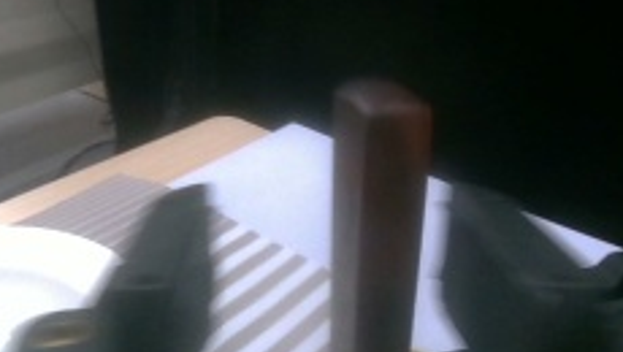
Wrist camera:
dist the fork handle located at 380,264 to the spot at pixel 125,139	5.2 ft
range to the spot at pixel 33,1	4.9 ft
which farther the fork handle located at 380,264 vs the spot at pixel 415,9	the spot at pixel 415,9
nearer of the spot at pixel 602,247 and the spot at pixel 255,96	the spot at pixel 602,247
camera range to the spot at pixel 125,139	5.2 ft
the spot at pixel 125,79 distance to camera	4.8 ft
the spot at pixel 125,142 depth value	5.2 ft
